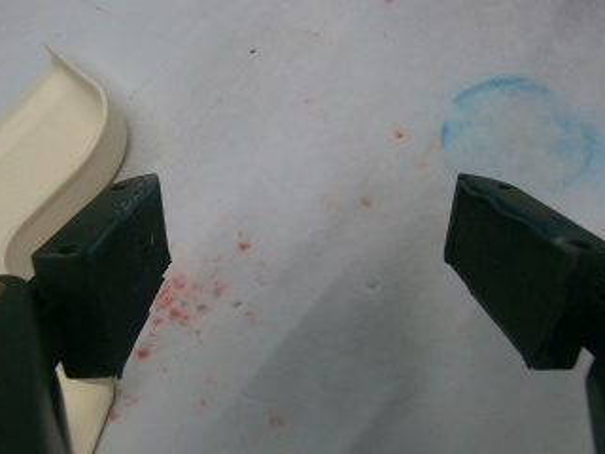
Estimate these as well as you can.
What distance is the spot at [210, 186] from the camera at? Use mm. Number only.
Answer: 163
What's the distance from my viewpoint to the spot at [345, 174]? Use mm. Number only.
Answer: 149
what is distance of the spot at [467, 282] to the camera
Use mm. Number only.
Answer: 98
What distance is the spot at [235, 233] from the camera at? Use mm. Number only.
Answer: 151
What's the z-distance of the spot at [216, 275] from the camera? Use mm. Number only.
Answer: 146
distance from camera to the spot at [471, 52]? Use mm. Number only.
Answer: 157
